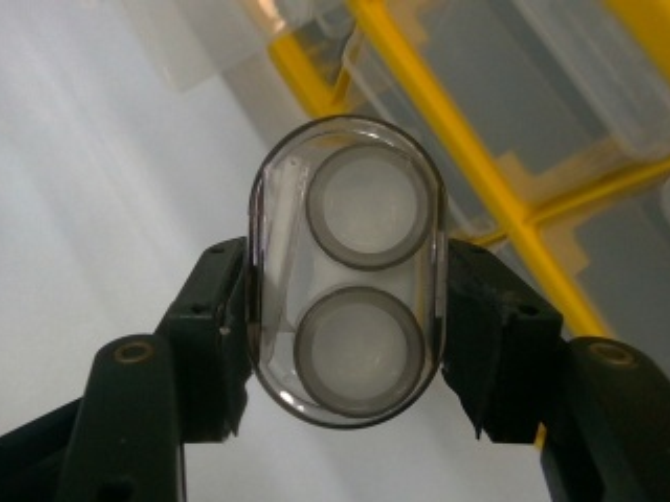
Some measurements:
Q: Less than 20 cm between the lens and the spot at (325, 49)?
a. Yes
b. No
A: b.
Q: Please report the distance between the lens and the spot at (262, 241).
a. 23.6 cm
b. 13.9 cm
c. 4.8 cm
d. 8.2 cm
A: d.
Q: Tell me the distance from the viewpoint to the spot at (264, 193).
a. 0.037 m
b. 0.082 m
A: b.
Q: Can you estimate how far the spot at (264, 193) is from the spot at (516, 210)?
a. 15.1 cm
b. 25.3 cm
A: a.
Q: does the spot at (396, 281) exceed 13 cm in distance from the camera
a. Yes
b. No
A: b.
